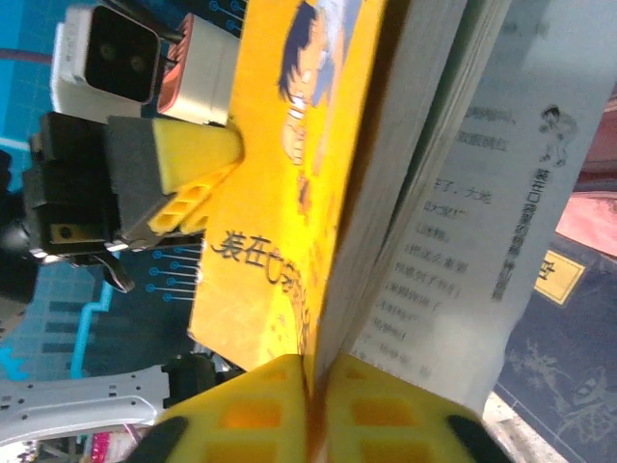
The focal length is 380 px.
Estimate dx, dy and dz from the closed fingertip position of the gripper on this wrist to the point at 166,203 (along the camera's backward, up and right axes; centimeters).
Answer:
(-7.3, 4.9, -6.5)

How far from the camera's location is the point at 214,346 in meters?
0.183

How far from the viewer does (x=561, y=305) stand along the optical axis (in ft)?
0.833

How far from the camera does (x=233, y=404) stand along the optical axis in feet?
0.227

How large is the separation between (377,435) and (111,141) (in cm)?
17.2

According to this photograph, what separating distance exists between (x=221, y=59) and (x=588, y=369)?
21.36 inches

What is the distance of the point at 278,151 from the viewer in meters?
0.158

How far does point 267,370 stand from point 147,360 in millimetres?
853

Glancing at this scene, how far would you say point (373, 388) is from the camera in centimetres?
7.3

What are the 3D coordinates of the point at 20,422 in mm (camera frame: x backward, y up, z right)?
(-400, -201, -309)

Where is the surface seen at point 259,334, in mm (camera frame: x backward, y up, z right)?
(-169, -44, -22)

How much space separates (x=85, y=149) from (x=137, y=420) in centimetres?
39.9

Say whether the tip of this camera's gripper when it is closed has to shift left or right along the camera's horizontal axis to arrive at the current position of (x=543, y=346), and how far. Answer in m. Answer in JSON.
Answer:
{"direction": "right", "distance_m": 0.162}

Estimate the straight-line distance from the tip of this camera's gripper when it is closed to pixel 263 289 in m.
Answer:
0.077

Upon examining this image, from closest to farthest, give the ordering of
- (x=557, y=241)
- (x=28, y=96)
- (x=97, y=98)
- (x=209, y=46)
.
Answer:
(x=97, y=98) → (x=557, y=241) → (x=209, y=46) → (x=28, y=96)

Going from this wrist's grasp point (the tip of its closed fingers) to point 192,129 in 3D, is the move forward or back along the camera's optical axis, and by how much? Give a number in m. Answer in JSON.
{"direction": "forward", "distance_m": 0.070}

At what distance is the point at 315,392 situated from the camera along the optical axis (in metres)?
0.080

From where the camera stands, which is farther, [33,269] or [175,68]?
[175,68]

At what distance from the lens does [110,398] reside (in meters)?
0.451

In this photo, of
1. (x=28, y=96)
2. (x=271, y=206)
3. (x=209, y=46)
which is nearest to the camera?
(x=271, y=206)

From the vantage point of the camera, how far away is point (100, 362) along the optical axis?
768 millimetres

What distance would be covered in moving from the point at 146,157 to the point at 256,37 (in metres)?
0.070

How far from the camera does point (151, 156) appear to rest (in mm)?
162

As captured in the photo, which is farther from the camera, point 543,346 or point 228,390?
point 543,346

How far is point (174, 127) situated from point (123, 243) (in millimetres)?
66

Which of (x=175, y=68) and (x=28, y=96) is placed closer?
(x=175, y=68)

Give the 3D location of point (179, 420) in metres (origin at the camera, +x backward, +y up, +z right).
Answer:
(-0.062, -0.031, -0.022)
